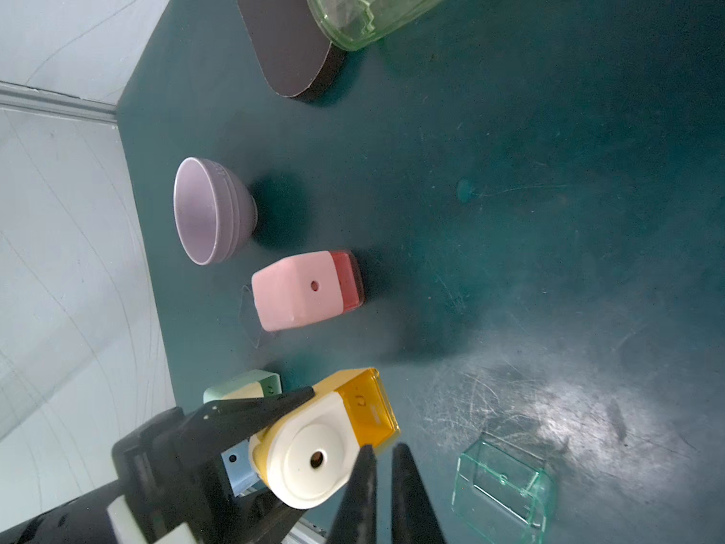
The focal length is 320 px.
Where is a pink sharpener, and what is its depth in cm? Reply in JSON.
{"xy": [302, 292], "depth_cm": 25.4}
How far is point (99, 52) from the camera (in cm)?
59.0
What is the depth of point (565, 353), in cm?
20.5
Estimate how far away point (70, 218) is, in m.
0.668
